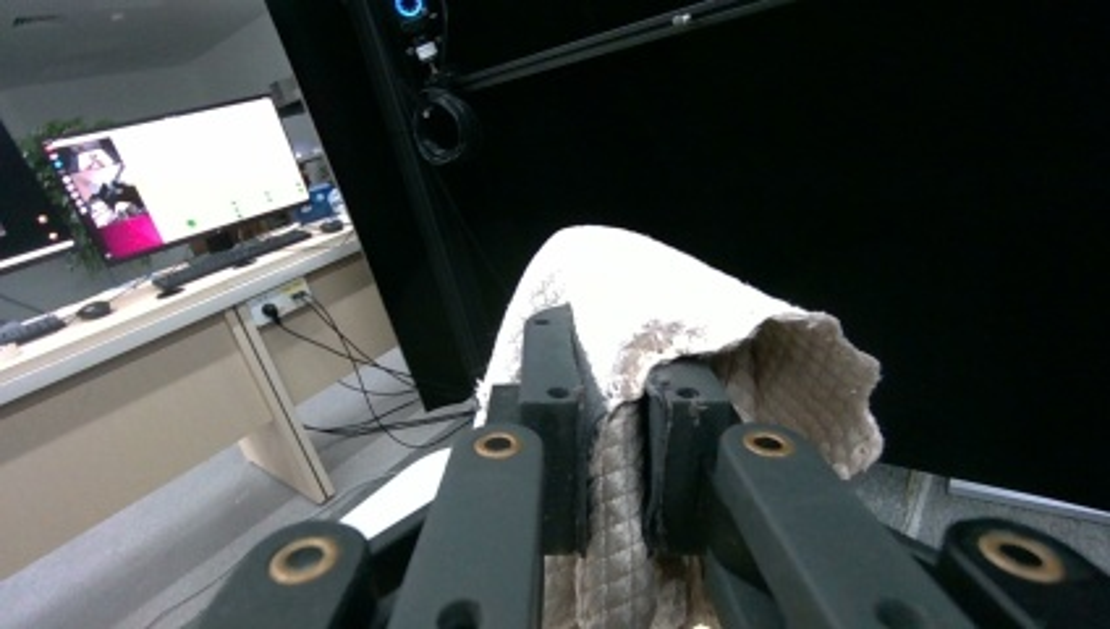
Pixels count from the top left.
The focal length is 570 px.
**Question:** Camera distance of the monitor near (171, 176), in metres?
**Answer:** 1.7 m.

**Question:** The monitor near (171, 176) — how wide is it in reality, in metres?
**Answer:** 0.4 m.

